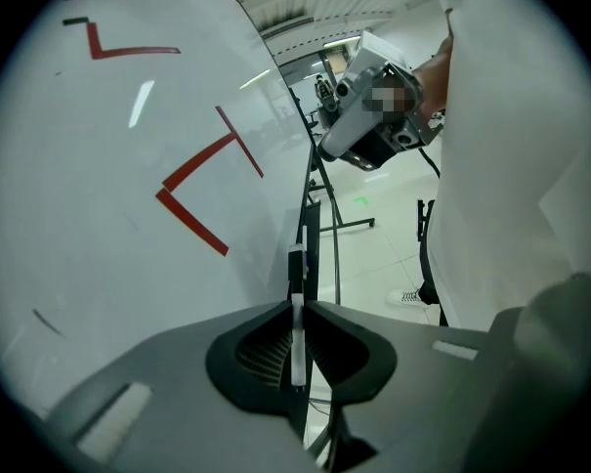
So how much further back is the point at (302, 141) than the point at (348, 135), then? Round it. 41 cm
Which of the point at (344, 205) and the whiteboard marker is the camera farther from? the point at (344, 205)
